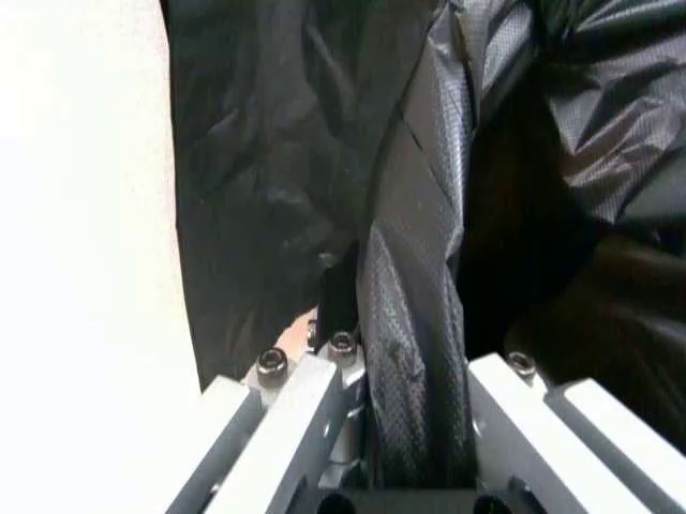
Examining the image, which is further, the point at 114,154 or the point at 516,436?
the point at 114,154

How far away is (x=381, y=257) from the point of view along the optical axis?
0.300 feet

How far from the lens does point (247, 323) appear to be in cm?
26.8

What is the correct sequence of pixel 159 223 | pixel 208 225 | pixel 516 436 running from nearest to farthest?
pixel 516 436
pixel 208 225
pixel 159 223

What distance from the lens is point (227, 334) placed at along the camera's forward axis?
252mm

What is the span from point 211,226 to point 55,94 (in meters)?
0.109

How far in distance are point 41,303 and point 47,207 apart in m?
0.054

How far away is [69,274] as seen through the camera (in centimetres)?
24.2

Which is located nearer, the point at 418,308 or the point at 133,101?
the point at 418,308

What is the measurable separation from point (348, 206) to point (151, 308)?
0.593 ft

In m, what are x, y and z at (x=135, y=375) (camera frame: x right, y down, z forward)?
(-0.175, 0.075, 0.295)

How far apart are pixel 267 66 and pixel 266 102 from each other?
0.017 metres

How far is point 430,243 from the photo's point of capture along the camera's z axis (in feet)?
0.284

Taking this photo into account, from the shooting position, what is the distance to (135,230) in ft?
0.839

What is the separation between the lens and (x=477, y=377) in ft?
0.257

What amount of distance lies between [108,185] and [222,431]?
224 millimetres

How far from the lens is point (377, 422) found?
3.30 inches

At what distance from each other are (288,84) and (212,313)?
132 millimetres

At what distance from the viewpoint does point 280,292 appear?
295 mm

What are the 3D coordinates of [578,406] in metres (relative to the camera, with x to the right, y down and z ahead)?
(0.049, 0.023, 0.071)

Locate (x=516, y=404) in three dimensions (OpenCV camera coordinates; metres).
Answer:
(0.036, 0.022, 0.071)

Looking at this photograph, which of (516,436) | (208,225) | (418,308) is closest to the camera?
(516,436)

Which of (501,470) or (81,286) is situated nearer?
(501,470)
